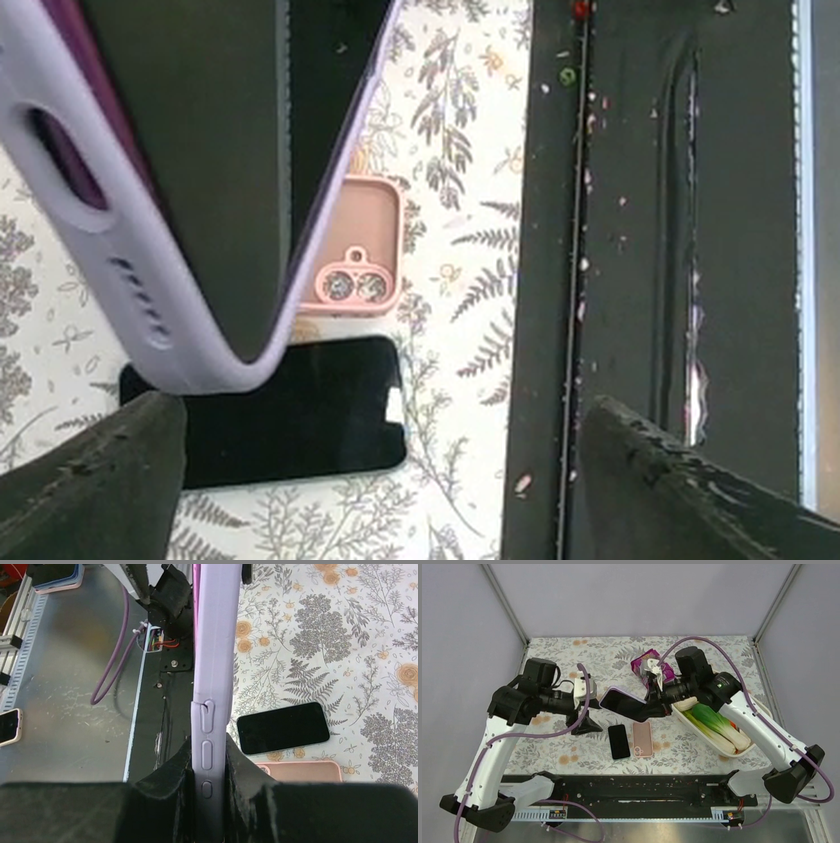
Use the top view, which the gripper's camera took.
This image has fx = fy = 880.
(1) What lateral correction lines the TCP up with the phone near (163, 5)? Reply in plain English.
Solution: Probably 0.8 in to the left.
